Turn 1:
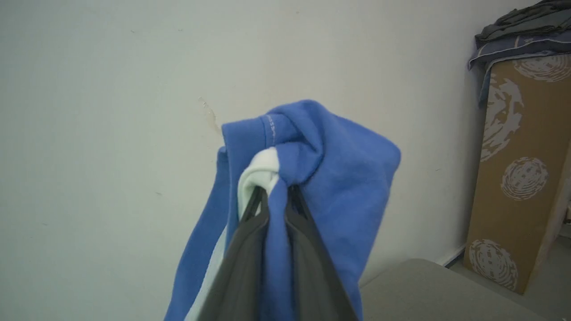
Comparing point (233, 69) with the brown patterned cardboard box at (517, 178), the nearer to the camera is point (233, 69).
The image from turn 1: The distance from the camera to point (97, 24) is 329 millimeters.
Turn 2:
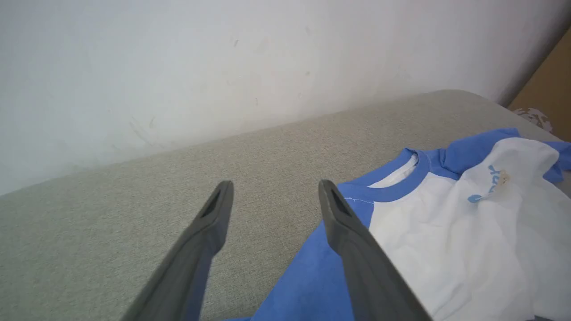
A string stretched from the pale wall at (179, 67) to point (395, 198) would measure 408 millimeters.
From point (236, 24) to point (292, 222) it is 341 millimeters.
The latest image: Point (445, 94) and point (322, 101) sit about 304 millimeters from each other.
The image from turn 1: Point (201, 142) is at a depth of 437 millimeters.
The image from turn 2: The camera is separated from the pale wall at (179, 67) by 394 millimeters.
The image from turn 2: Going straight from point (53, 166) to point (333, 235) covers 605 millimeters.
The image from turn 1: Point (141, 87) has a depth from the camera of 374 millimeters.
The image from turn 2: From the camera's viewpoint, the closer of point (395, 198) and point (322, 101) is point (395, 198).
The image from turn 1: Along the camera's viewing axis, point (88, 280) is 394 millimeters out.
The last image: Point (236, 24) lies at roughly 378 millimeters from the camera.
